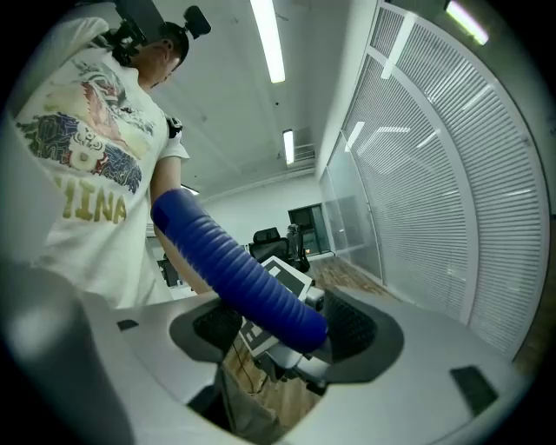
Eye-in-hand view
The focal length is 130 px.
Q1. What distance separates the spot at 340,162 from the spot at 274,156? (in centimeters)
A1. 262.1 centimeters

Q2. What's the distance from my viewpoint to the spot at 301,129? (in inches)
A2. 132.5 inches

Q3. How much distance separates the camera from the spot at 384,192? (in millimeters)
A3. 1296 millimeters

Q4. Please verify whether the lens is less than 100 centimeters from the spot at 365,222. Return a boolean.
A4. false

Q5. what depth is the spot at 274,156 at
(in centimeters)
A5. 425.6 centimeters

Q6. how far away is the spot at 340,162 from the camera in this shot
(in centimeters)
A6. 228.3 centimeters

